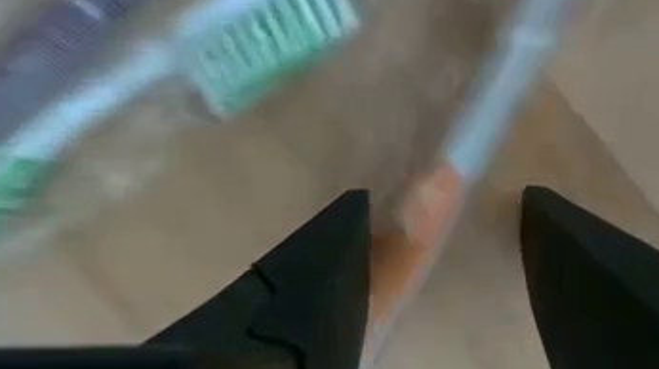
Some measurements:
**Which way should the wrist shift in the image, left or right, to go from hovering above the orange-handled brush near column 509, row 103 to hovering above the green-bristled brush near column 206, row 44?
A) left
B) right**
A) left

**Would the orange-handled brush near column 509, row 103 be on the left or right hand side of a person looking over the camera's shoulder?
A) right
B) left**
A) right

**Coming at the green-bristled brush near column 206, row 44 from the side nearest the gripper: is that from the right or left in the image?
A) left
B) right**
B) right

